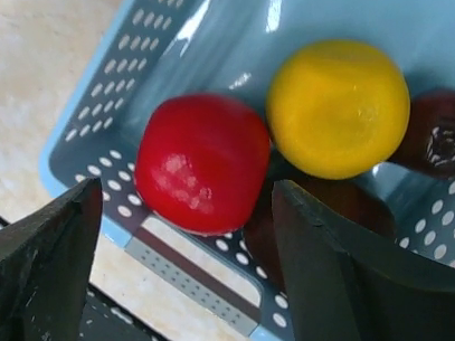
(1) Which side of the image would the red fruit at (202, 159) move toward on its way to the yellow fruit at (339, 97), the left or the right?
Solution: right
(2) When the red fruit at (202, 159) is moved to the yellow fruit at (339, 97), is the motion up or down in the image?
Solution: up
